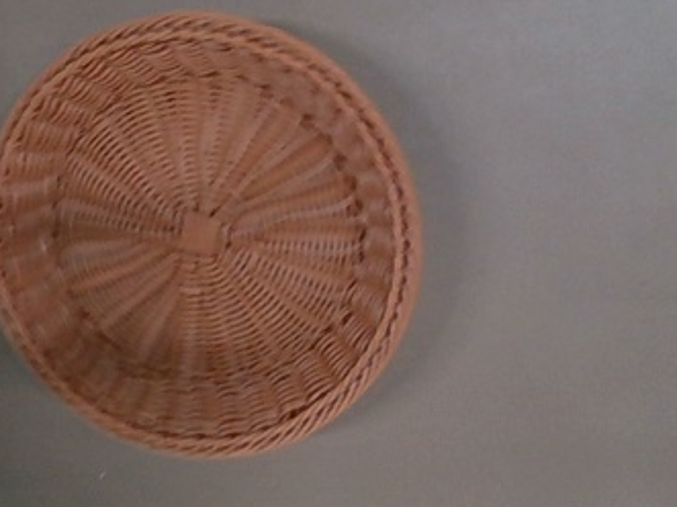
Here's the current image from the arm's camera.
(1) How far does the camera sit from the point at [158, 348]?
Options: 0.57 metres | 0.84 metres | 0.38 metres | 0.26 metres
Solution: 0.57 metres
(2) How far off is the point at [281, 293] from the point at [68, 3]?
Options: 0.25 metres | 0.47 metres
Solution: 0.25 metres
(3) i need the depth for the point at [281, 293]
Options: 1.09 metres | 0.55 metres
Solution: 0.55 metres
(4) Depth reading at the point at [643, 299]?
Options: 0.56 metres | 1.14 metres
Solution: 0.56 metres
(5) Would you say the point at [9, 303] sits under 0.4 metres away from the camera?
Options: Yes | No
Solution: No
